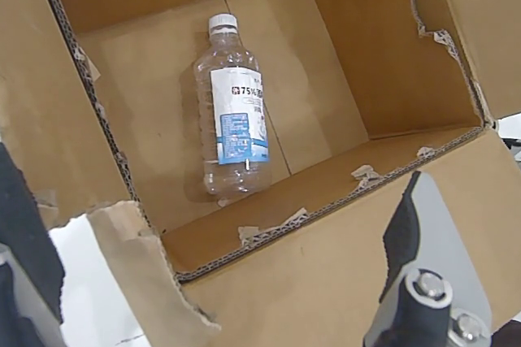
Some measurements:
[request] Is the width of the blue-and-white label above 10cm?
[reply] no
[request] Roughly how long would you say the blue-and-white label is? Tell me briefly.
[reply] close to 8.9cm
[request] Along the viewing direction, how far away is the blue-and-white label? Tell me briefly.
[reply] Around 36.8cm.
